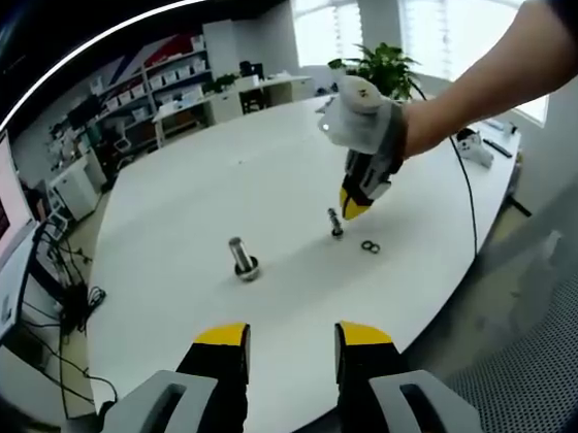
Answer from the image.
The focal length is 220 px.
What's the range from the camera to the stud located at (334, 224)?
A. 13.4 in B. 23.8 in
A
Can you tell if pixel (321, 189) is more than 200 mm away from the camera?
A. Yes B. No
A
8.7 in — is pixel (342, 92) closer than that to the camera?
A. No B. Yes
B
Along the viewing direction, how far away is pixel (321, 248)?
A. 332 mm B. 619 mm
A
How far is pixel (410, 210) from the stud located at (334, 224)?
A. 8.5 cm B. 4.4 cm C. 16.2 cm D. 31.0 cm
C
